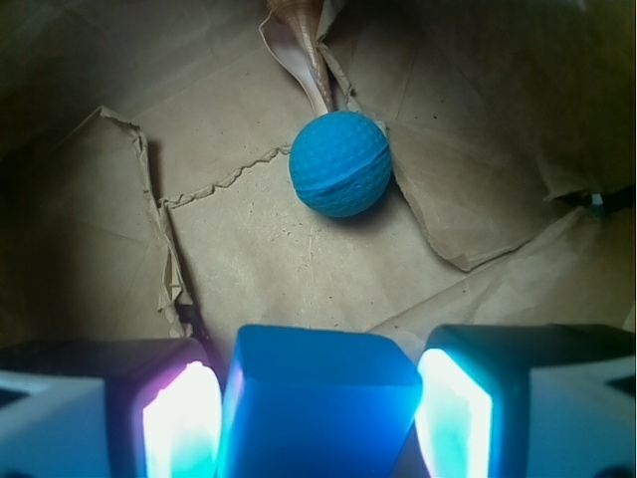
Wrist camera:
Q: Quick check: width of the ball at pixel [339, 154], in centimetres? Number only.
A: 3.8
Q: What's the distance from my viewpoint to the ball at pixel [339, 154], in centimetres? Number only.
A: 11.5
